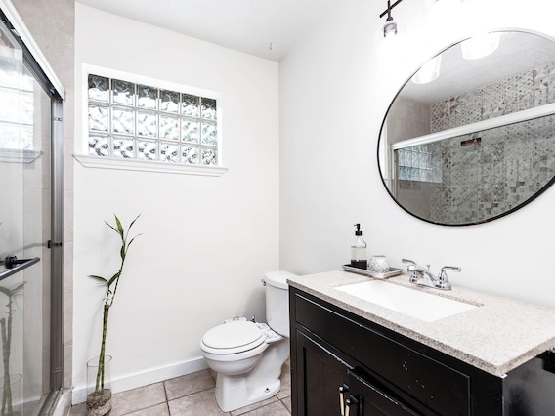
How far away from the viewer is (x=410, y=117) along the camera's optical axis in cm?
135

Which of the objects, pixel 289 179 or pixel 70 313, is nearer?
pixel 70 313

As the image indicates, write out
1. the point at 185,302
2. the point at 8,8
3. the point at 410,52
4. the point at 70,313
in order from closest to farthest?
the point at 8,8, the point at 410,52, the point at 70,313, the point at 185,302

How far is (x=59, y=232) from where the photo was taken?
5.49ft

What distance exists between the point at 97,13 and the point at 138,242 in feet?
5.27

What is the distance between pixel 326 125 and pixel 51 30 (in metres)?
1.89

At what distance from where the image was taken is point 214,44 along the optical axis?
7.29 feet

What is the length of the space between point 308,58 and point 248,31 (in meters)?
0.50

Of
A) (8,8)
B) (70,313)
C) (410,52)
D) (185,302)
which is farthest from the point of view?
(185,302)

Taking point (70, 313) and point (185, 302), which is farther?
point (185, 302)

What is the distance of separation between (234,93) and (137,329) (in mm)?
1996

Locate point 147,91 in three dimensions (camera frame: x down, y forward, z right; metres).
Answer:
(-0.90, 2.08, -1.01)

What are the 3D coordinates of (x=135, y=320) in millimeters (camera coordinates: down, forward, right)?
(802, 1907, -1012)

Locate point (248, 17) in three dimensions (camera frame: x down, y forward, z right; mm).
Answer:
(-1362, 1927, -207)

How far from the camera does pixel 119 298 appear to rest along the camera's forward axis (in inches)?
73.4

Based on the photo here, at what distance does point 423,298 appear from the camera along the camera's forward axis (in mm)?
1111

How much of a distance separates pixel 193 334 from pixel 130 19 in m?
2.39

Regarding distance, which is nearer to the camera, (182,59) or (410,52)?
(410,52)

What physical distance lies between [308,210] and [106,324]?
1538mm

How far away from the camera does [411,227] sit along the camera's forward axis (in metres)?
1.34

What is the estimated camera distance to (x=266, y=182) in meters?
2.44

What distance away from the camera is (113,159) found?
184 cm

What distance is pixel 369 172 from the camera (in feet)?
5.16
